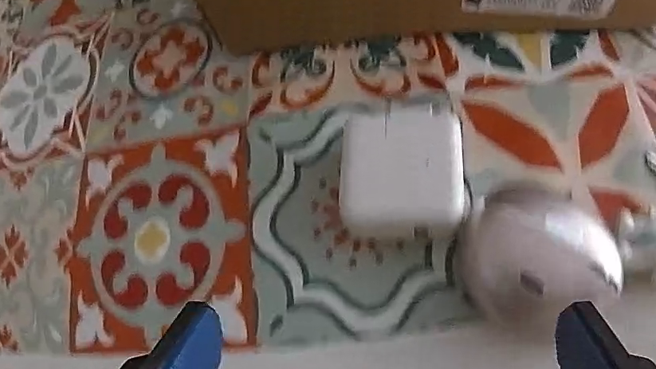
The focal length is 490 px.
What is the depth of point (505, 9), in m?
0.21
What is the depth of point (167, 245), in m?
0.19
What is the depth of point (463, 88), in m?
0.22
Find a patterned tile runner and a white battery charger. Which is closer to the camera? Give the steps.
Patterned tile runner: at (81, 166), depth ≈ 21.3 cm
White battery charger: at (400, 155), depth ≈ 17.4 cm
Comparison: 17.4 < 21.3
Closer: white battery charger
